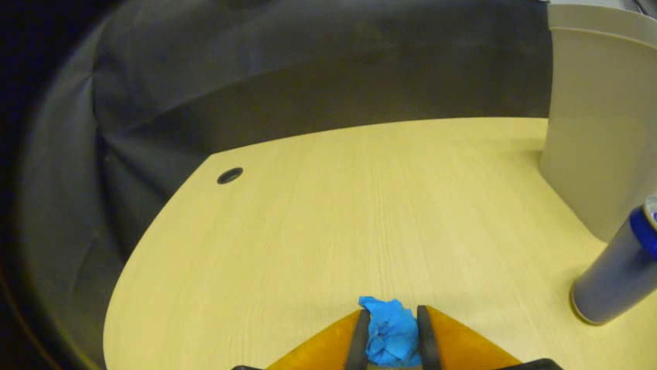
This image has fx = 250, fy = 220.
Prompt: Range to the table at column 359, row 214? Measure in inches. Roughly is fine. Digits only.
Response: 11

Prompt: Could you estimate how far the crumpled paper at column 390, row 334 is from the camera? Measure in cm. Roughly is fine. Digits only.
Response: 11

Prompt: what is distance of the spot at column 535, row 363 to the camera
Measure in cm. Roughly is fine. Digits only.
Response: 4

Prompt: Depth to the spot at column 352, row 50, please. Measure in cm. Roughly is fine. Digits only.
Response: 42

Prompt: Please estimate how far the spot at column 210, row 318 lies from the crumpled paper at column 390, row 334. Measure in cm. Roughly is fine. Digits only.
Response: 18

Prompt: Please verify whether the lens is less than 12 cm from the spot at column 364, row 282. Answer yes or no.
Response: No.

